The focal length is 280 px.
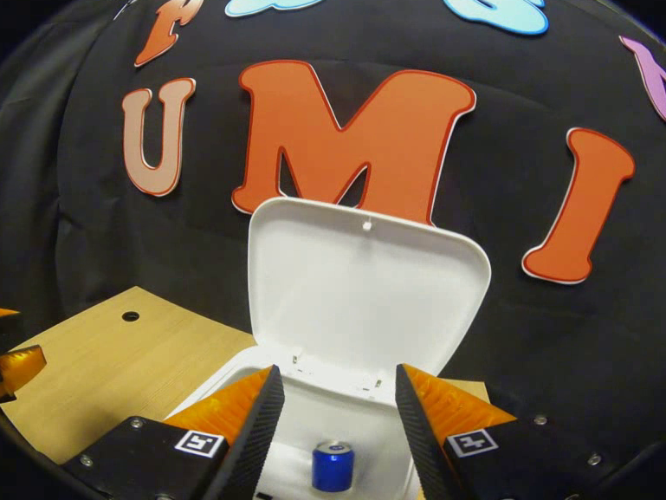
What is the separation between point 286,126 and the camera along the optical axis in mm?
364

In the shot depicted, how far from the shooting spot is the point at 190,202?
49.7cm

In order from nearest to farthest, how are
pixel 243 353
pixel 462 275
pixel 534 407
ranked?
1. pixel 462 275
2. pixel 243 353
3. pixel 534 407

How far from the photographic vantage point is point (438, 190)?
1.173ft

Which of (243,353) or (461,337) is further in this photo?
(243,353)

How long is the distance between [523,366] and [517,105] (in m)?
0.60

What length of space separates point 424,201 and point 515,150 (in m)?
0.16

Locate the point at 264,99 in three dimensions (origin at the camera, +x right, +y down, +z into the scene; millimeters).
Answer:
(-104, -258, 353)

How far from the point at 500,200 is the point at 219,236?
495 millimetres

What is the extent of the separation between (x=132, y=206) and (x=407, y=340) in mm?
717

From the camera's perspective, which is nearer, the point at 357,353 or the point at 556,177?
the point at 357,353

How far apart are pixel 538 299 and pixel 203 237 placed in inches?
26.08

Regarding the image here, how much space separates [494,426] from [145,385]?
2.013 ft

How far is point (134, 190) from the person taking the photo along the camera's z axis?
0.55 m

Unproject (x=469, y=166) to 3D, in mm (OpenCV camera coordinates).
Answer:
(186, -129, 330)

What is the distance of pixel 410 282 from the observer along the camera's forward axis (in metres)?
0.18

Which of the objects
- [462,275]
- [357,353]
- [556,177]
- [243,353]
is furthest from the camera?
[556,177]

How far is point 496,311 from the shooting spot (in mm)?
429

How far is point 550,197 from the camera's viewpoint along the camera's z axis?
308 mm

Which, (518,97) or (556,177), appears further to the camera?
(556,177)

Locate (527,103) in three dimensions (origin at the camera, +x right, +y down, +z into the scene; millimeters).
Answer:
(268, -231, 258)

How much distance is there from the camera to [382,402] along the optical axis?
0.23 metres

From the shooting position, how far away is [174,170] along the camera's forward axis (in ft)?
1.54
